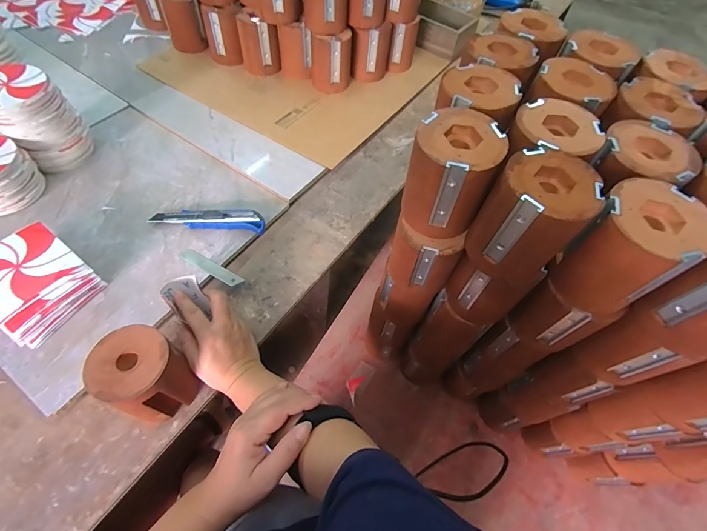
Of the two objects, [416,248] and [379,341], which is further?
[379,341]

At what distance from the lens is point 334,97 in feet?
2.41

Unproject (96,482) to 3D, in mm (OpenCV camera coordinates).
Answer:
(-273, 231, 383)

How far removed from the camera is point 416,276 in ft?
1.41

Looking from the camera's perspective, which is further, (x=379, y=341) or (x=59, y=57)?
(x=59, y=57)

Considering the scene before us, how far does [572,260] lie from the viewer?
0.33m

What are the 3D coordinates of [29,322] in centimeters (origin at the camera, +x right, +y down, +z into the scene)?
(-37.7, 6.6, 42.0)

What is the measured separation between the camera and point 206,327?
422mm

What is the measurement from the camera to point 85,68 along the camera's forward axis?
740 mm

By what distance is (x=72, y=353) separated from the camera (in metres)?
0.44

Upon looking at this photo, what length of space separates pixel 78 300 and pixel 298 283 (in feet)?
0.91

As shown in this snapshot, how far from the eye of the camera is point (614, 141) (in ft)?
1.05

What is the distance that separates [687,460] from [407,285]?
0.39 m

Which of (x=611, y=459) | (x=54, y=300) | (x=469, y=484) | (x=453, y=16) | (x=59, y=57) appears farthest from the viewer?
(x=453, y=16)

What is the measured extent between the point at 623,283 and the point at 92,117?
0.84 metres

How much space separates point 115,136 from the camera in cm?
64.8

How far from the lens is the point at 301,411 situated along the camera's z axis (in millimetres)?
340

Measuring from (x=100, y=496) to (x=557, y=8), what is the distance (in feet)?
4.82

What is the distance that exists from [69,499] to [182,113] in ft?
2.01

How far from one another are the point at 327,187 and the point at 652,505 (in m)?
0.77

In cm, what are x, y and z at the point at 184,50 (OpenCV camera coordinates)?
(-37.2, -47.4, 79.6)

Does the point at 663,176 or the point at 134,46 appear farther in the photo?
the point at 134,46

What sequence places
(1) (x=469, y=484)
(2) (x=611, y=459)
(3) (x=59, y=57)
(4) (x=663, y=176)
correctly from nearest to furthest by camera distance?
1. (4) (x=663, y=176)
2. (2) (x=611, y=459)
3. (1) (x=469, y=484)
4. (3) (x=59, y=57)
